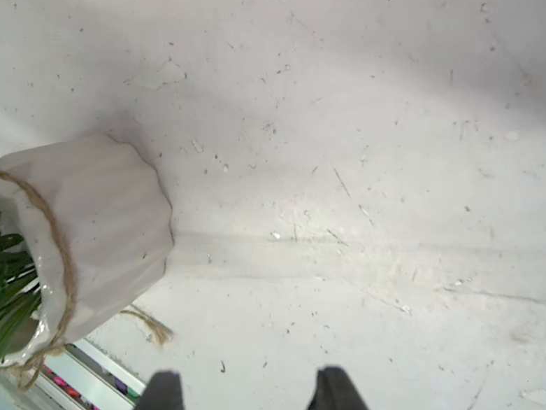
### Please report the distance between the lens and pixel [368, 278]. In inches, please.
8.6 in

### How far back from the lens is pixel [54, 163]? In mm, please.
214 mm

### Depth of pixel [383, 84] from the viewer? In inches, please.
7.6 in

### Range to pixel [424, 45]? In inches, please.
7.2 in

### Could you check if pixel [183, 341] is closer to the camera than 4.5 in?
Nope

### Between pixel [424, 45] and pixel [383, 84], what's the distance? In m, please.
0.021 m

